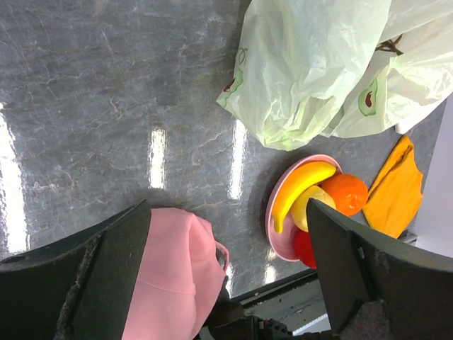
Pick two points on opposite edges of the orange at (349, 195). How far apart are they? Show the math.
Real size: about 7.4 cm
Edge pixels: (335, 175), (359, 209)
Apparent size = sqrt((359 - 335)^2 + (209 - 175)^2) = 42 px
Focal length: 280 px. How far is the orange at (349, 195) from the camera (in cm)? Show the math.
Distance from the camera = focal length * real size / apparent size = 280 * 7.4 / 42 = 49.3 cm
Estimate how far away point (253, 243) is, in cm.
47.3
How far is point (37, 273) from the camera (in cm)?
6.2
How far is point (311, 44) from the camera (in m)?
0.28
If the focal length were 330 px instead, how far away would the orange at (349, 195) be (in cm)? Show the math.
Distance from the camera = focal length * real size / apparent size = 330 * 7.4 / 42 = 58.1 cm
